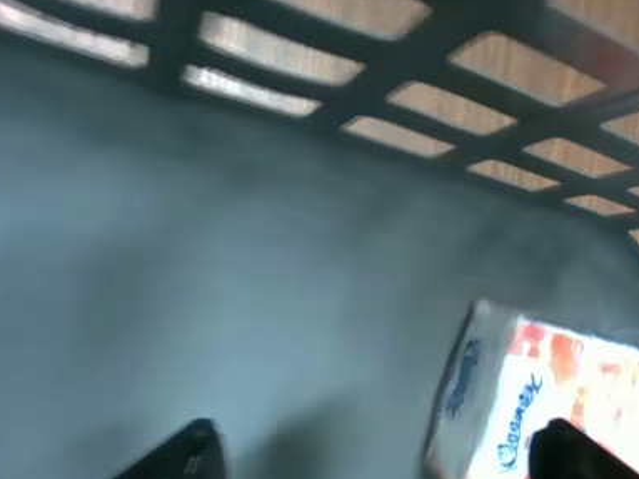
How far back from the lens is the surface at <351, 137>?
about 5.3 in
In this picture, how far from the camera is the surface at <491, 339>?
about 6.0 in
How far does the surface at <247, 474> lie from the point of view of this shot?
about 5.8 in
i need the depth for the surface at <259, 317>
about 5.7 in
ok so the surface at <299, 164> and the surface at <511, 257>, which one is further away from the camera in this shot
the surface at <511, 257>
I'm wondering how far the surface at <351, 137> is from the surface at <511, 257>.
about 2.7 in
what depth is the surface at <139, 176> at
about 5.3 in
How distant is the surface at <259, 317> from the surface at <247, 474>?
about 1.7 in
